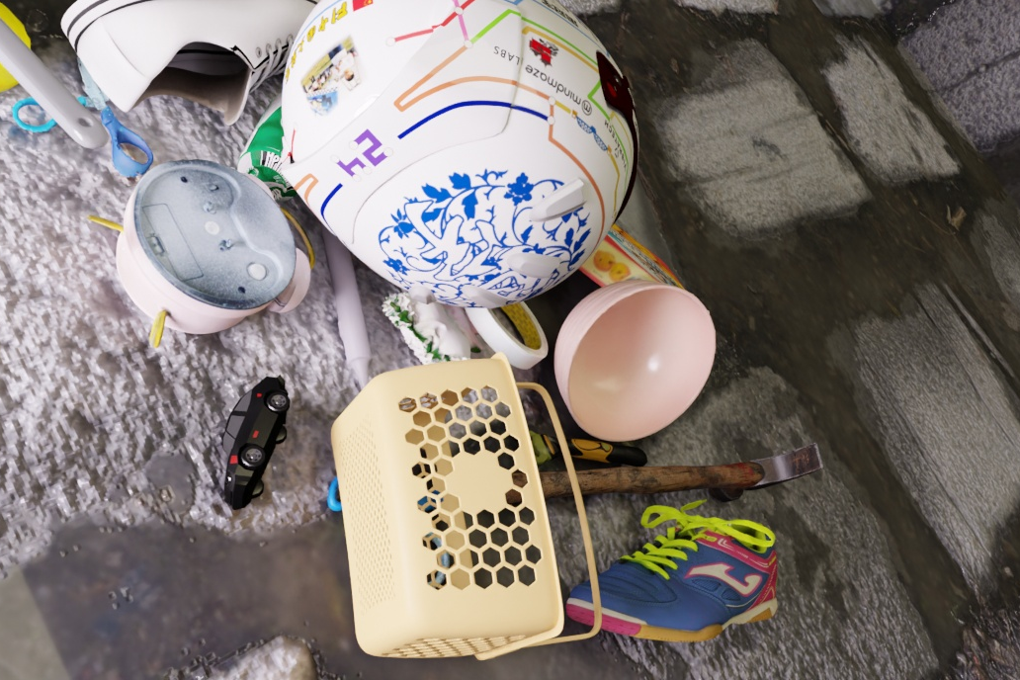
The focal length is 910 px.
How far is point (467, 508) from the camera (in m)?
0.538
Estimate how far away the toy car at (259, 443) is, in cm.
58.8
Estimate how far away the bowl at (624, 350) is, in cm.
81.3
